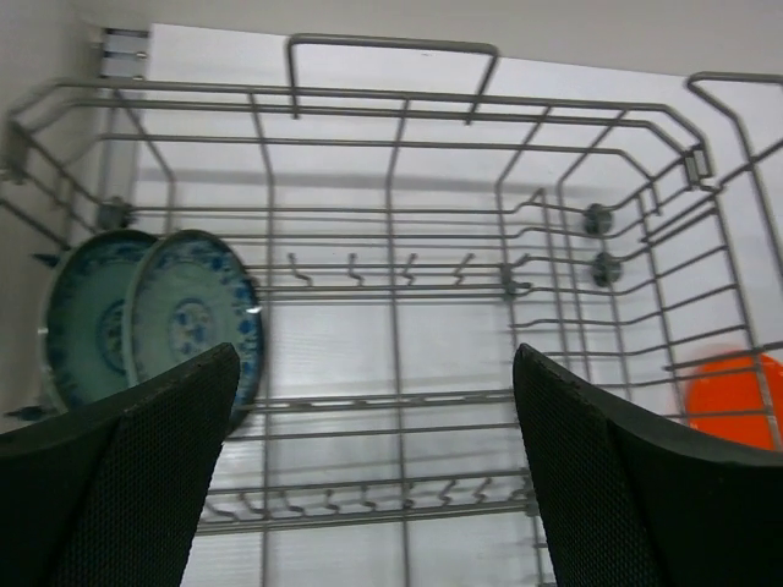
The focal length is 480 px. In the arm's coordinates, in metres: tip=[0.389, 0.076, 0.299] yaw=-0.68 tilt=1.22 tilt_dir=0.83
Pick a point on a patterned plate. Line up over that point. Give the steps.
Patterned plate: pixel (191, 296)
Spot straight below the gripper: (329, 422)
Offset right in the picture ≈ -0.106 m
Offset up in the picture ≈ 0.077 m
Picture right, in the arm's axes = (cos(yaw), sin(yaw)) = (cos(-0.68), sin(-0.68)) = (0.778, -0.629)
Picture up, in the arm's axes = (-sin(yaw), cos(yaw)) = (0.629, 0.778)
Move = offset right × picture right + offset up × picture up = -0.106 × (0.778, -0.629) + 0.077 × (0.629, 0.778) = (-0.034, 0.127) m
New position = tip + move = (0.389, 0.076) + (-0.034, 0.127) = (0.355, 0.203) m
Distance to move = √((-0.034)² + 0.127²) = 0.131 m
Lined up to begin with (within 0.02 m)? 0.131 ≥ 0.02, so no
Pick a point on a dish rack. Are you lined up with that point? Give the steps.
Dish rack: pixel (596, 251)
Spot straight below the gripper: (329, 422)
Offset right in the picture ≈ 0.273 m
Offset up in the picture ≈ 0.182 m
Picture right, in the arm's axes = (cos(yaw), sin(yaw)) = (cos(-0.68), sin(-0.68)) = (0.778, -0.629)
Picture up, in the arm's axes = (-sin(yaw), cos(yaw)) = (0.629, 0.778)
Move = offset right × picture right + offset up × picture up = 0.273 × (0.778, -0.629) + 0.182 × (0.629, 0.778) = (0.327, -0.030) m
New position = tip + move = (0.389, 0.076) + (0.327, -0.030) = (0.716, 0.046) m
Distance to move = √(0.327² + (-0.030)²) = 0.328 m
Lined up (within 0.02 m)? 0.328 ≥ 0.02, so no
